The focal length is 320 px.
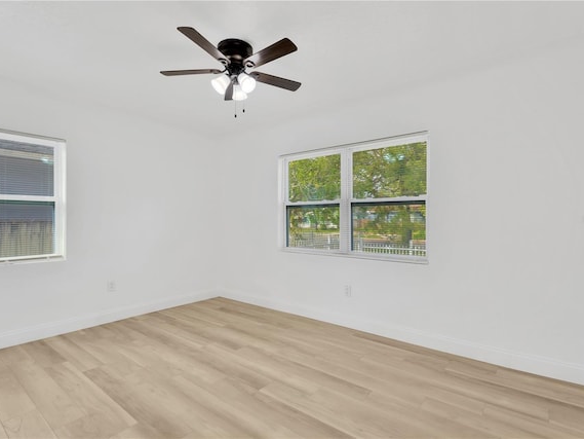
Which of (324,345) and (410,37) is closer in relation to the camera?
(410,37)

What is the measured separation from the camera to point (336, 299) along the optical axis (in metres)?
3.76

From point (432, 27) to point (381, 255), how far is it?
214cm

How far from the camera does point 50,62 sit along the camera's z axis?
2678 mm

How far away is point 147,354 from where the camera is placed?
2897 millimetres

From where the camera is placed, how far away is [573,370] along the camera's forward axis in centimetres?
240

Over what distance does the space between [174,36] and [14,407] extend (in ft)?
8.90

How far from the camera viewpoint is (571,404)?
213 cm

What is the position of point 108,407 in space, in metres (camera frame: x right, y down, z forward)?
(-1.19, 1.22, 2.08)

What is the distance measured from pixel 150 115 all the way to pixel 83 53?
1.50 metres

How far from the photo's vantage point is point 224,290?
4.97m

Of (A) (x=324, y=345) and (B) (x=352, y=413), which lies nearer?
(B) (x=352, y=413)

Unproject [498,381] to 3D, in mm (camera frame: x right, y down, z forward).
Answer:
(1549, 1219, 2427)

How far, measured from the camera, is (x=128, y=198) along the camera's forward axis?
13.1 feet

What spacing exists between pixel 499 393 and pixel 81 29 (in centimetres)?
386

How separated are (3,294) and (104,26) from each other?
2636mm

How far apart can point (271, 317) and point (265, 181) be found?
5.96ft

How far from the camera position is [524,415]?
79.4 inches

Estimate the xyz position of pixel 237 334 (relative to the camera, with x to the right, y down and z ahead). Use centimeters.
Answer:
(-58, 122, 341)

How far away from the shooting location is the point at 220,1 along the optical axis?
1.95 meters

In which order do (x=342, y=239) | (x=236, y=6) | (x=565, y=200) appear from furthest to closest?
(x=342, y=239), (x=565, y=200), (x=236, y=6)

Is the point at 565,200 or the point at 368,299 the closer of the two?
the point at 565,200

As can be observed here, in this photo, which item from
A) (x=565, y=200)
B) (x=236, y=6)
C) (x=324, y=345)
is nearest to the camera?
(x=236, y=6)
